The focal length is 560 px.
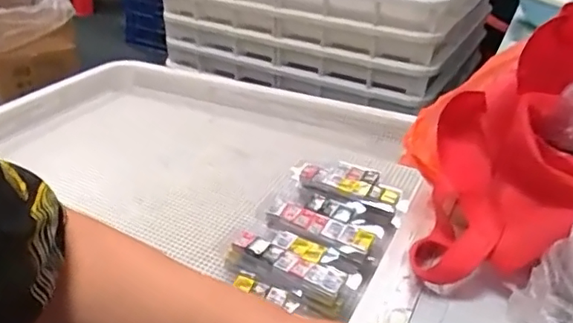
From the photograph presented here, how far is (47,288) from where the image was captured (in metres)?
0.297

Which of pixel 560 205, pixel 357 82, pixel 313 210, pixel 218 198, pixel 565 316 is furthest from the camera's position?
pixel 357 82

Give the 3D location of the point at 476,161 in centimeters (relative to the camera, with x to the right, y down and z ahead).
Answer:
(16.6, -0.1, 51.2)

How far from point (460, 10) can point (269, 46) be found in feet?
1.162

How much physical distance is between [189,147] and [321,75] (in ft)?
1.173

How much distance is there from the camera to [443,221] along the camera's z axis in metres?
0.527

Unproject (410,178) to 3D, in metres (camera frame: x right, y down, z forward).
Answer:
(0.164, 0.021, 0.767)

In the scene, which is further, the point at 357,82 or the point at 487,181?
the point at 357,82

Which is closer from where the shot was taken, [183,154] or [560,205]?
[560,205]

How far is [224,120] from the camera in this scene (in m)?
0.880

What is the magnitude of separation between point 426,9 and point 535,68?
1.227ft

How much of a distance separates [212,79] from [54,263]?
68.1 cm

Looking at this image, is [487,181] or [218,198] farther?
[218,198]

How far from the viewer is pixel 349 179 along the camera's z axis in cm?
67.9

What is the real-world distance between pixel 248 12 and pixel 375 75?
272mm

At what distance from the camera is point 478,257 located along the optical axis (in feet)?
1.532

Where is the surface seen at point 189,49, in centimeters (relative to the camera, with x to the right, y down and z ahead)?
(-21.1, -24.2, 119.9)

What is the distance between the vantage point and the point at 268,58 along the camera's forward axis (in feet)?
3.692

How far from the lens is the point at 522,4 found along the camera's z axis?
104.2cm

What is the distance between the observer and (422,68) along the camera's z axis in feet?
3.182

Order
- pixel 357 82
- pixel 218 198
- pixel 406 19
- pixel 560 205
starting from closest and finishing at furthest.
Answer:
pixel 560 205 < pixel 218 198 < pixel 406 19 < pixel 357 82

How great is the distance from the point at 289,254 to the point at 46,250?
30.9 centimetres

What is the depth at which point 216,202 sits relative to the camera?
71.1 centimetres
